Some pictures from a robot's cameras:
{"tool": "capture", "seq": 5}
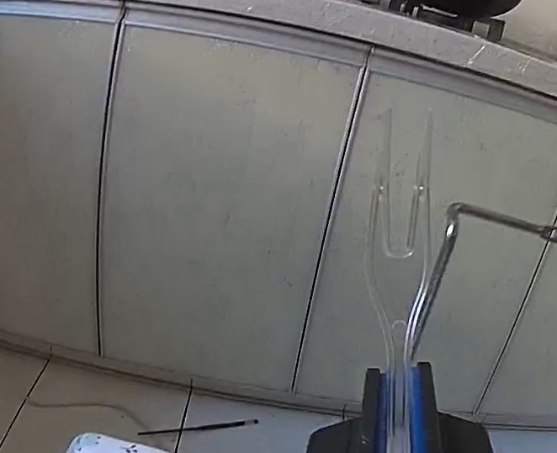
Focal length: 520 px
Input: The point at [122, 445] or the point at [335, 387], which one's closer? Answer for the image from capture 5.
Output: the point at [122, 445]
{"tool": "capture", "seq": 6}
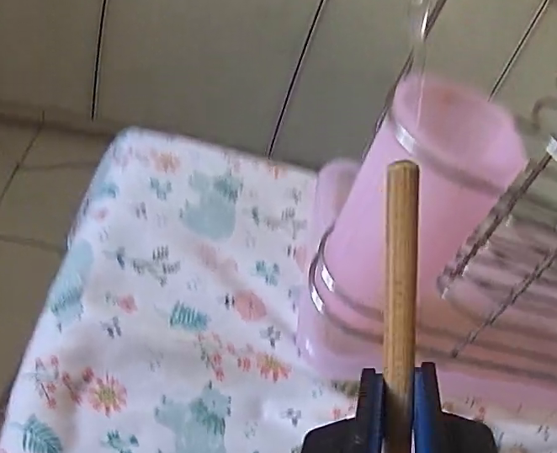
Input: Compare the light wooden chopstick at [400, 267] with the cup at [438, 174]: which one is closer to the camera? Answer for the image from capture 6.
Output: the light wooden chopstick
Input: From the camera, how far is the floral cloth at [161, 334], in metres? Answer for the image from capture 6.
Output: 0.277 metres
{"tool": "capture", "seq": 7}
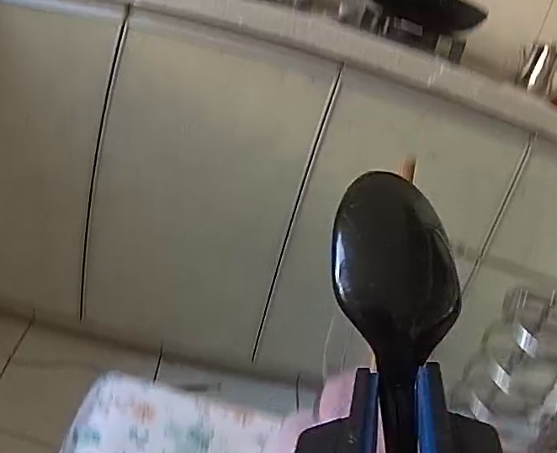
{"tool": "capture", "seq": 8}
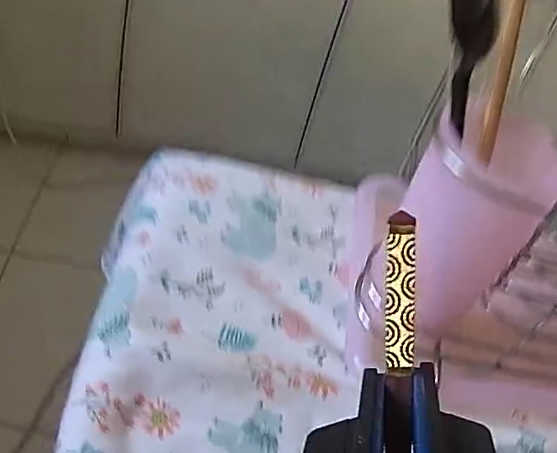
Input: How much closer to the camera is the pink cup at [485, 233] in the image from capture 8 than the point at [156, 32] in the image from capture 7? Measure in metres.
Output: 0.633 metres
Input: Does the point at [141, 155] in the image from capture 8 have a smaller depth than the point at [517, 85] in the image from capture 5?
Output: no
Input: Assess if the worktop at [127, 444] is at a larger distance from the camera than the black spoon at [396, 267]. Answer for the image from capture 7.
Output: yes
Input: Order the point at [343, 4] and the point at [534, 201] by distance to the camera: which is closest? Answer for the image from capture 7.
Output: the point at [534, 201]
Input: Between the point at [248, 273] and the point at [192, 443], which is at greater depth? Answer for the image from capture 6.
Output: the point at [248, 273]
